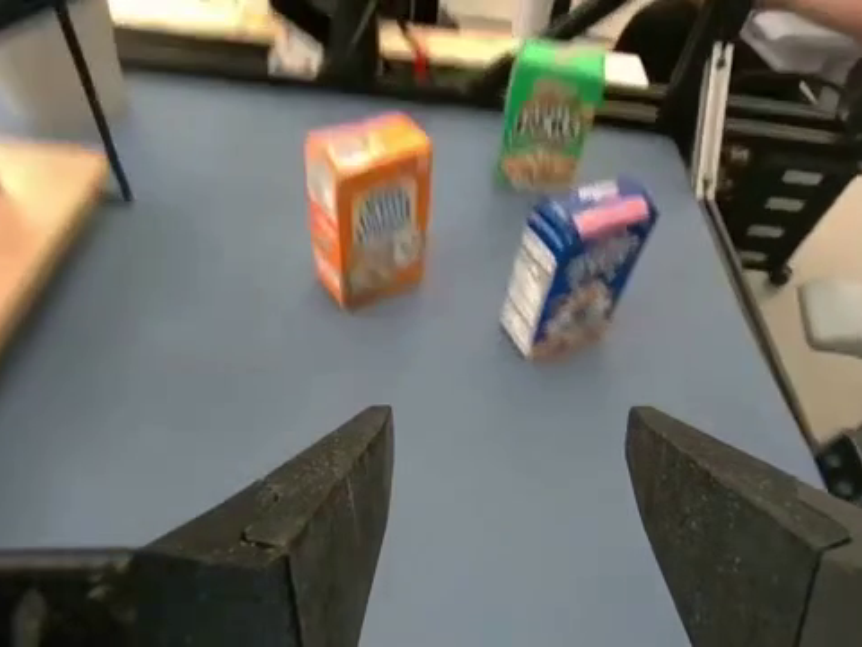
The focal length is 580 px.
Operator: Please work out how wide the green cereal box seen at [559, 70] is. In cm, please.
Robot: About 7.3cm.
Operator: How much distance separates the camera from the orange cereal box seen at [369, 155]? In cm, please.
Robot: About 35.5cm.
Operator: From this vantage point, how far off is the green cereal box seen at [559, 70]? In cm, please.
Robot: About 46.3cm.
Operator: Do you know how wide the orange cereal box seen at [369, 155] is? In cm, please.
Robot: About 8.1cm.
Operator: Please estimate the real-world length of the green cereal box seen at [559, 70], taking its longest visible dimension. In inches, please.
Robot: About 4.9in.
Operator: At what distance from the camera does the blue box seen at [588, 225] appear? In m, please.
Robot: About 0.338m.
